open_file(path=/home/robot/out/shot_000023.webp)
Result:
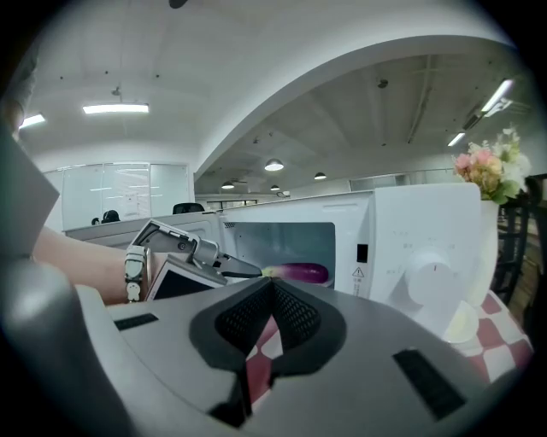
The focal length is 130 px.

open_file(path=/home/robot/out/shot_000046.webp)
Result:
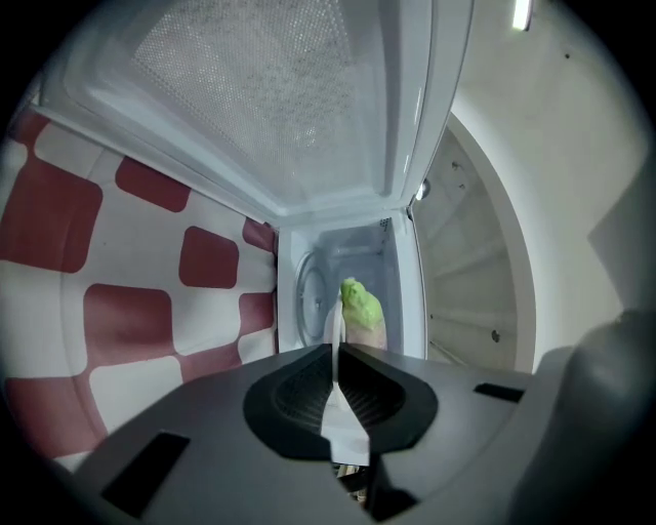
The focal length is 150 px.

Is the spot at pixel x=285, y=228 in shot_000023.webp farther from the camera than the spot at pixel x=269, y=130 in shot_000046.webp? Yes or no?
yes

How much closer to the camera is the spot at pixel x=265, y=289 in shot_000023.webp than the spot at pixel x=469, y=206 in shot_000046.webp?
217.9 centimeters

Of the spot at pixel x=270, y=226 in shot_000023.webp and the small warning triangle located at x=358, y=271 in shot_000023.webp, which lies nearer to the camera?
the small warning triangle located at x=358, y=271 in shot_000023.webp

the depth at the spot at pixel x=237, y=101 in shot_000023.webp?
143.9 centimeters

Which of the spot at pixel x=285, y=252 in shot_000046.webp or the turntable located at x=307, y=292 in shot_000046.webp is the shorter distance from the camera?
the spot at pixel x=285, y=252 in shot_000046.webp

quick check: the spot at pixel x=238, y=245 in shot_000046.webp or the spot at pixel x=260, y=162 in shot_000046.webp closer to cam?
the spot at pixel x=260, y=162 in shot_000046.webp

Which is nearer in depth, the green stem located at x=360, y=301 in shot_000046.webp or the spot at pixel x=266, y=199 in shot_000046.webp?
the green stem located at x=360, y=301 in shot_000046.webp

